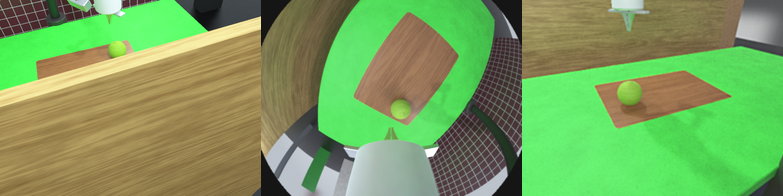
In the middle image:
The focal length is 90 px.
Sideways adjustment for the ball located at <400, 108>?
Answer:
3.0 centimetres right
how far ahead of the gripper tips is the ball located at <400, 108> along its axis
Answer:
12.2 centimetres
